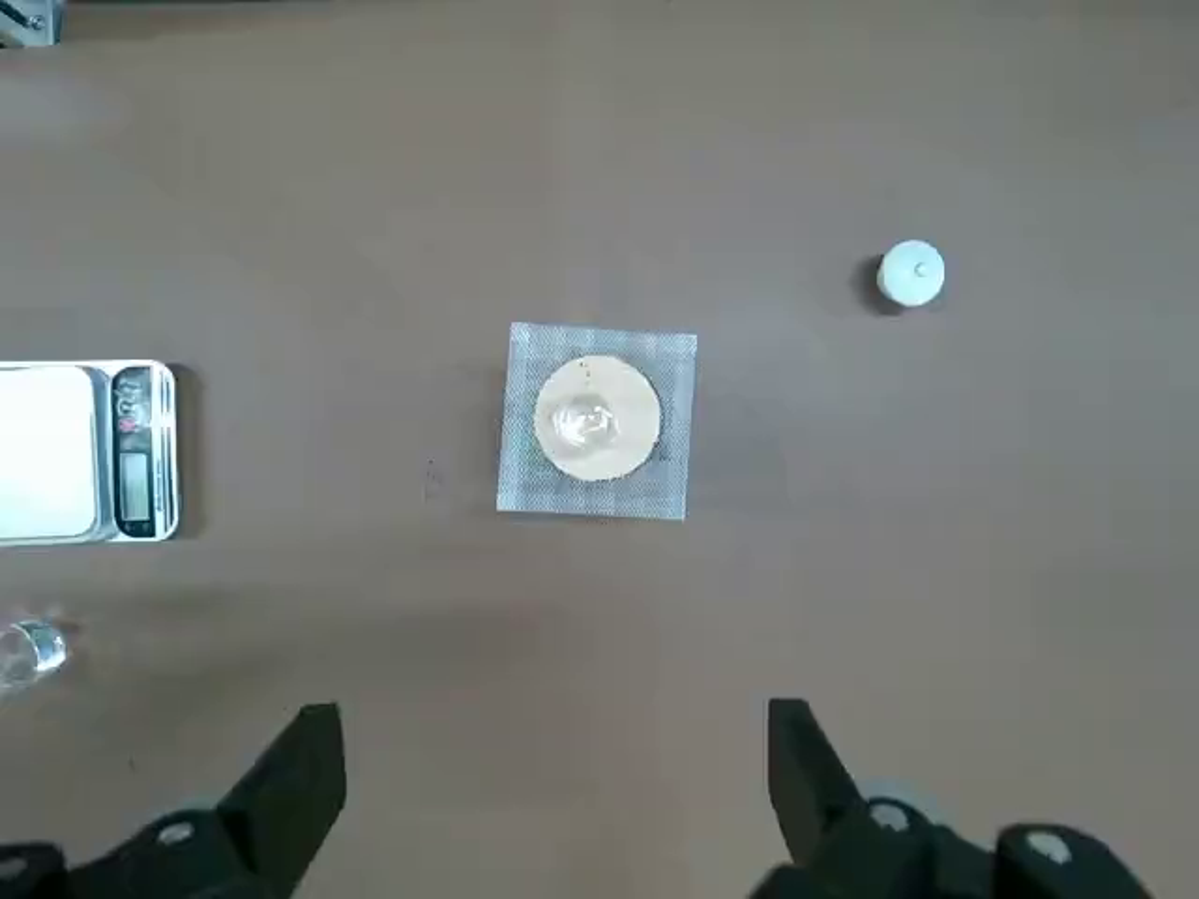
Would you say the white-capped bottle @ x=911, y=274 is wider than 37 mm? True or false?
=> True
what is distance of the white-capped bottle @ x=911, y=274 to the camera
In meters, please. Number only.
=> 0.572
